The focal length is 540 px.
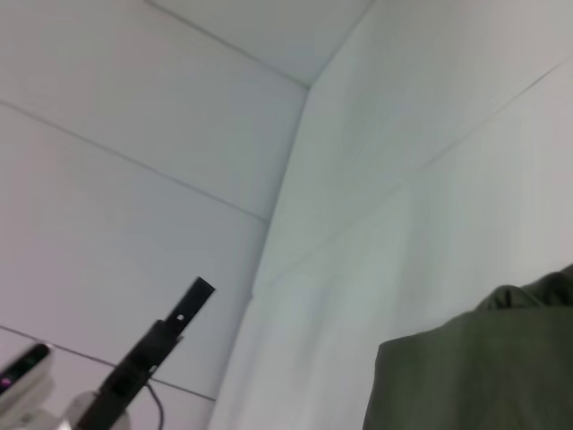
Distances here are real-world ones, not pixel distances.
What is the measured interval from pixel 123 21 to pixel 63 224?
1.593 feet

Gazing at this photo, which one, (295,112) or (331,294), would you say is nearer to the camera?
(331,294)

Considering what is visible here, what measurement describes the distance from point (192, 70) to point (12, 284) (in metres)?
0.60

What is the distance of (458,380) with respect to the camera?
38.0cm

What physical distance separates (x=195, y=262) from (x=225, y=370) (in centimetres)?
21.9

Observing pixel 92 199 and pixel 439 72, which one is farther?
pixel 92 199

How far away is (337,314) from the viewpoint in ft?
2.22

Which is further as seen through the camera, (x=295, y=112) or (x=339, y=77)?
(x=295, y=112)

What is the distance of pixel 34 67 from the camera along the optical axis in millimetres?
1066

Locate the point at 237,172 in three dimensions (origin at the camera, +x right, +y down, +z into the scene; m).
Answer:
(-0.121, -0.104, 1.218)

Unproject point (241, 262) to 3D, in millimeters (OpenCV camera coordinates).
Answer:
(-106, 92, 1143)

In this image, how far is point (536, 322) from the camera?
0.34m

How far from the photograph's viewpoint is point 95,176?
1057 millimetres

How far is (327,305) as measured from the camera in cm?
71.9

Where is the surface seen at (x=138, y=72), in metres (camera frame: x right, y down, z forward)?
(-0.330, -0.315, 1.176)

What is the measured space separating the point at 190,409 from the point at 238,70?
0.77 m

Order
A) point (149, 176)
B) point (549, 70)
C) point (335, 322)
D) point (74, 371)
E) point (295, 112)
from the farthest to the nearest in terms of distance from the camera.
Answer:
point (295, 112), point (149, 176), point (74, 371), point (335, 322), point (549, 70)

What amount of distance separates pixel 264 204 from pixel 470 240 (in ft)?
2.54

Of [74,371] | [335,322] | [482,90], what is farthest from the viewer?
[74,371]

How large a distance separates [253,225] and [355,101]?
37.3 centimetres

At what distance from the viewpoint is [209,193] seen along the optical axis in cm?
116.4

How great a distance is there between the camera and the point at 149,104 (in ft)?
3.83

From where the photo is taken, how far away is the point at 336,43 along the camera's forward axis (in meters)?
1.22
